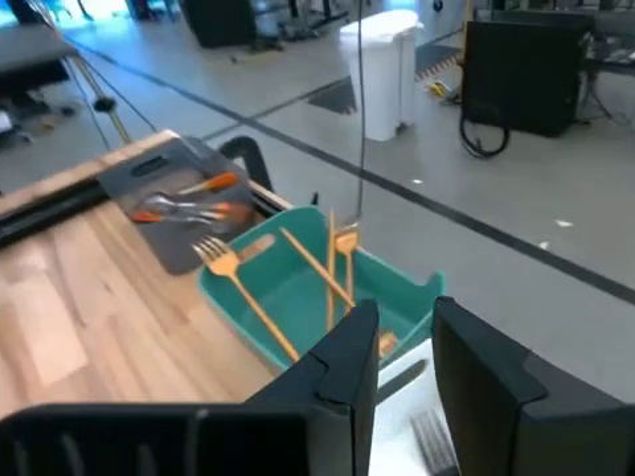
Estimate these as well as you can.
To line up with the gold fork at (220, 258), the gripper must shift left.
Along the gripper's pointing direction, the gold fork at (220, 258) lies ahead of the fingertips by 27.2 centimetres.
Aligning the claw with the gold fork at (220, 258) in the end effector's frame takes 14.9 centimetres to the left and 10.1 centimetres down.
